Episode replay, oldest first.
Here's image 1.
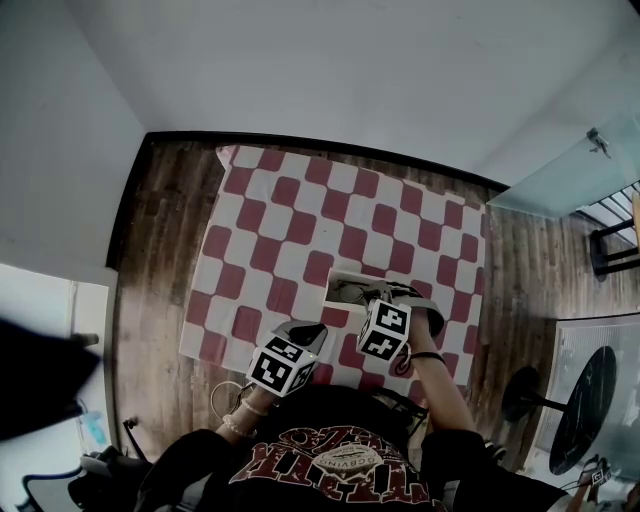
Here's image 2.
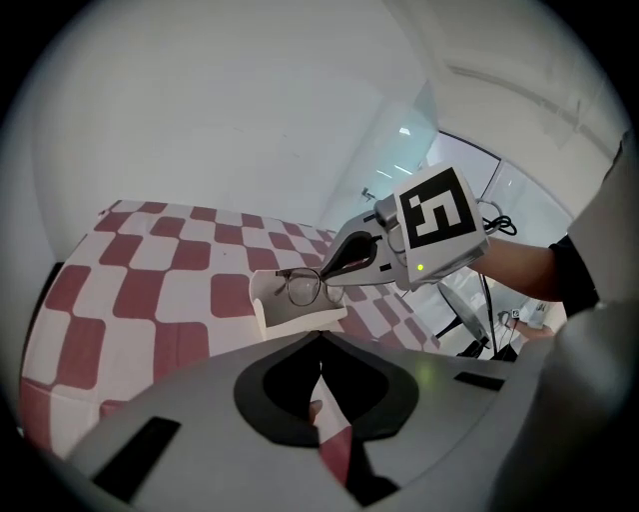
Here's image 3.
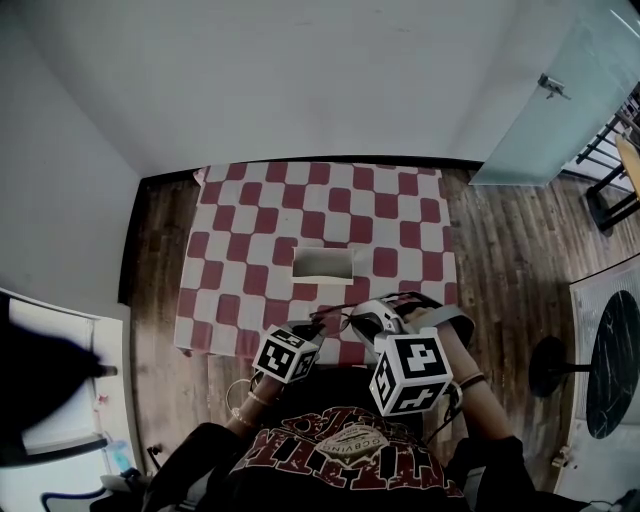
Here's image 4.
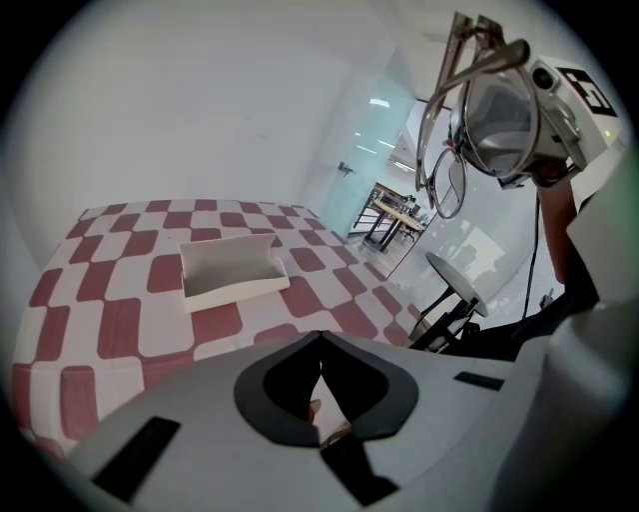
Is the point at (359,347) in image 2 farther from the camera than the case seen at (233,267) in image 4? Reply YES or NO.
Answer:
NO
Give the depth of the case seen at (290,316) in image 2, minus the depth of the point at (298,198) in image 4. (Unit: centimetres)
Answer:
-109.4
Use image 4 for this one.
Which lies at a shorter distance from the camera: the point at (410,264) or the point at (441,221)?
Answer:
point at (441,221)
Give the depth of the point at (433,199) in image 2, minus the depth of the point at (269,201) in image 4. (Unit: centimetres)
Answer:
-106.4
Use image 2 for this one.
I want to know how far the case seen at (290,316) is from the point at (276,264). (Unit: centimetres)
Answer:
12.9
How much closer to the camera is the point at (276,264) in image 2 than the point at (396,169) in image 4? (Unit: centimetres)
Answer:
294.7
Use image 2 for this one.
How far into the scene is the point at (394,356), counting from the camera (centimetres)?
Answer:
6.3
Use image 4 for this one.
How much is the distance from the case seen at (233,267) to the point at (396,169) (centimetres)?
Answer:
431.7
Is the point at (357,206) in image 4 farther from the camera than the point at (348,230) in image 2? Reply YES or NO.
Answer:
YES
